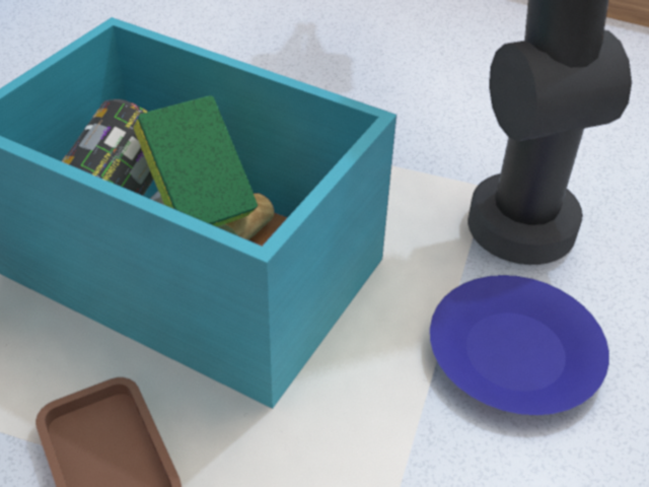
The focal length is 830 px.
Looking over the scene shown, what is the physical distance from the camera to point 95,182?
0.61 metres

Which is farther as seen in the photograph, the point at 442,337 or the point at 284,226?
the point at 442,337

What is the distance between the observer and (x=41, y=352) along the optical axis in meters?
0.71

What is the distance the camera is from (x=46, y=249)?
0.70 metres

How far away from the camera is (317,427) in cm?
66.3

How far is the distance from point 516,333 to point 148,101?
16.38 inches

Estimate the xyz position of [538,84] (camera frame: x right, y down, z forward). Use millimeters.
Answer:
(174, -129, 667)

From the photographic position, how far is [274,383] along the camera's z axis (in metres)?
0.66

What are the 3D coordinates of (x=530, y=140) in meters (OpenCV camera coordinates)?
(0.183, -0.091, 0.728)

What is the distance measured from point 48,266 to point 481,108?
537 millimetres

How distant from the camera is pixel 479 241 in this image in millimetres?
811

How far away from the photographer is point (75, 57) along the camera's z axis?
74.6 cm

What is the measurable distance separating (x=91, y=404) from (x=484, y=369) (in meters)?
0.33

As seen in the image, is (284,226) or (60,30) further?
(60,30)

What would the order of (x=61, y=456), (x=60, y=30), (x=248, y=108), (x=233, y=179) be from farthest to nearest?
(x=60, y=30), (x=248, y=108), (x=233, y=179), (x=61, y=456)

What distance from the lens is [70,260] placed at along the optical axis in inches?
27.25

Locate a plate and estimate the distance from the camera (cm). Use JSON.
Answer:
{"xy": [519, 345], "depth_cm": 72.2}

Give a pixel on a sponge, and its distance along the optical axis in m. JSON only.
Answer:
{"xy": [196, 161], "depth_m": 0.695}

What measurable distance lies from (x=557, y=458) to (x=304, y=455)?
19.9cm
